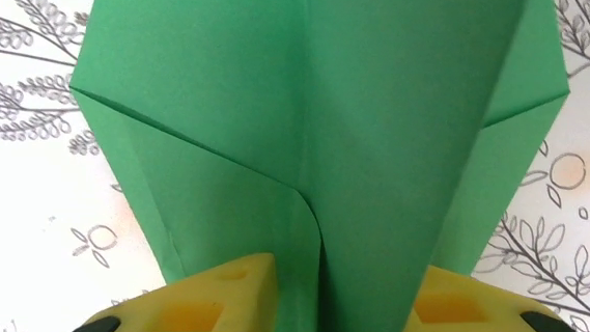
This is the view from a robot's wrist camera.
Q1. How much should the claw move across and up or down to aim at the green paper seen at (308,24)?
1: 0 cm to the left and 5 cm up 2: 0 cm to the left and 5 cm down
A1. 1

